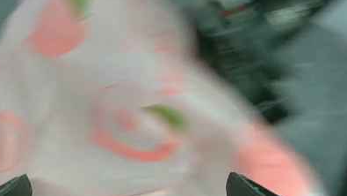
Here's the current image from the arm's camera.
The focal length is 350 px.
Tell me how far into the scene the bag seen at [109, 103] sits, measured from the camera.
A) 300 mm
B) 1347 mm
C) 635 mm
A
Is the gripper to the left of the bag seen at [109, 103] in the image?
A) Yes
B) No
B
